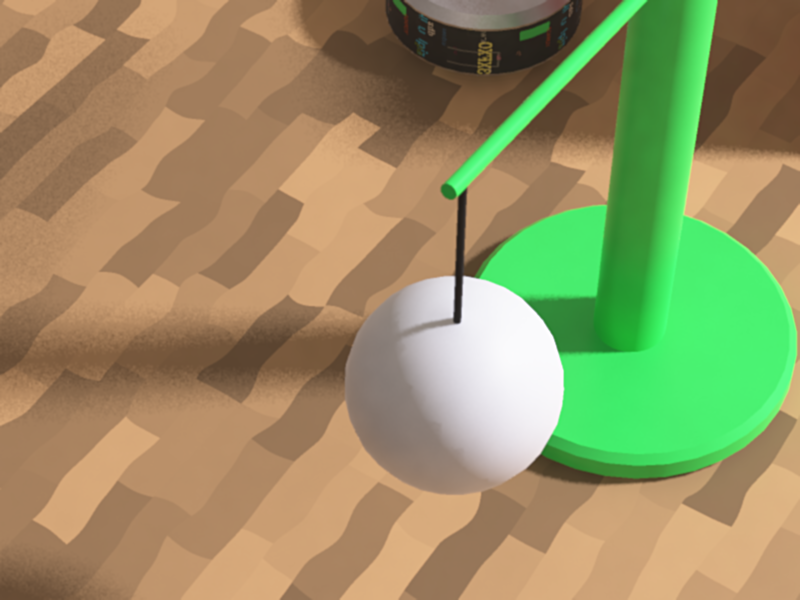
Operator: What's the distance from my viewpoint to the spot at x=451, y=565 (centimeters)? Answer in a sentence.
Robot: The scene depth at the spot at x=451, y=565 is 79.2 cm.
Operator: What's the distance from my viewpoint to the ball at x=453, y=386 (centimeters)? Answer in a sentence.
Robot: The scene depth at the ball at x=453, y=386 is 64.9 cm.
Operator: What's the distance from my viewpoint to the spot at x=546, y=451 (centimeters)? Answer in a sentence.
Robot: The scene depth at the spot at x=546, y=451 is 81.6 cm.
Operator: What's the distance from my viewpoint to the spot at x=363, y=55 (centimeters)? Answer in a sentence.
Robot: The scene depth at the spot at x=363, y=55 is 95.6 cm.
